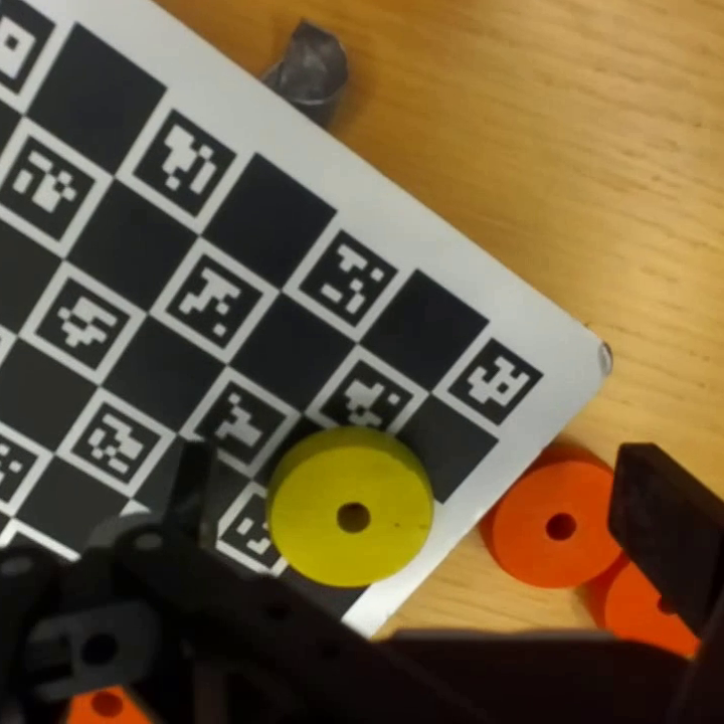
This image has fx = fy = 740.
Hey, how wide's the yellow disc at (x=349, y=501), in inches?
1.4
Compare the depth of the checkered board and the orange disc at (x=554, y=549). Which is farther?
orange disc
